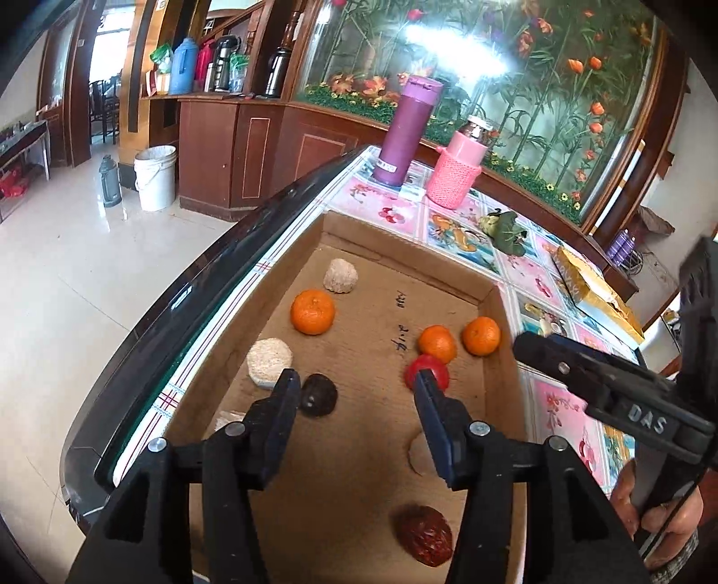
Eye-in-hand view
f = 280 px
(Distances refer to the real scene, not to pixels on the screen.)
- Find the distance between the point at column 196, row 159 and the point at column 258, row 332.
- Between the point at column 196, row 159 and the point at column 258, row 332, the distance is 155.1 centimeters.
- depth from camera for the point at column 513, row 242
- The range from the camera to the point at column 513, row 242 is 44.3 centimeters.
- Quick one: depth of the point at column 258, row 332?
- The point at column 258, row 332 appears at a camera distance of 18.8 centimeters.
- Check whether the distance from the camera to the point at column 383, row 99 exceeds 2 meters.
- no
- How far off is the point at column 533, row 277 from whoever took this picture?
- In this image, the depth of the point at column 533, row 277 is roughly 41.1 centimeters.
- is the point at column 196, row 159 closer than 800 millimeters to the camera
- no
